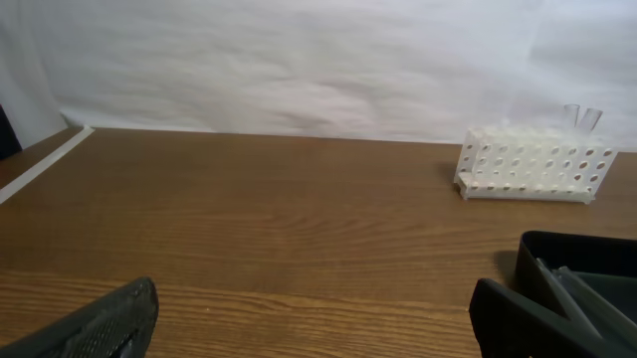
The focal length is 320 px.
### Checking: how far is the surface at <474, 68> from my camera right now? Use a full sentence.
In camera coordinates, the surface at <474, 68> has a depth of 55 cm.

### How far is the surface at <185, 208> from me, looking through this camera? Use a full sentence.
The surface at <185, 208> appears at a camera distance of 43 cm.

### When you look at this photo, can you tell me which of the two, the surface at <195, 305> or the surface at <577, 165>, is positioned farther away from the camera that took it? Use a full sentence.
As for the surface at <195, 305> and the surface at <577, 165>, the farther away is the surface at <577, 165>.

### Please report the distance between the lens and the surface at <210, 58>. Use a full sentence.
Looking through the camera, the surface at <210, 58> is about 58 cm away.

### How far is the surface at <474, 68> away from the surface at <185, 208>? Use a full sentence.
The distance from the surface at <474, 68> to the surface at <185, 208> is 52 cm.

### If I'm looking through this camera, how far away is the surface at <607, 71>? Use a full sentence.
Seen from the camera, the surface at <607, 71> lies at a depth of 53 cm.

